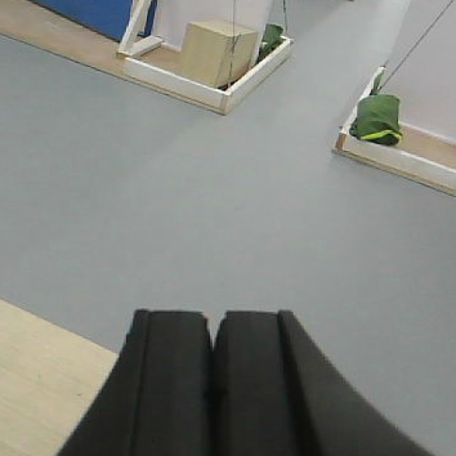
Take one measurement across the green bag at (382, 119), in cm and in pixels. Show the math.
Actual size: about 18.2 cm
Opposite edges: (356, 119), (397, 119)
Size in the image = 397 - 356 = 41 px
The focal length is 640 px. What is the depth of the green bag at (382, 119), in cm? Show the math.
Depth = focal length * actual size / size in the image = 640 * 18.2 / 41 = 284.1 cm
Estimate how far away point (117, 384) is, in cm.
9.0
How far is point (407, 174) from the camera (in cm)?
274.5
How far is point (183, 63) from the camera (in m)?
2.955
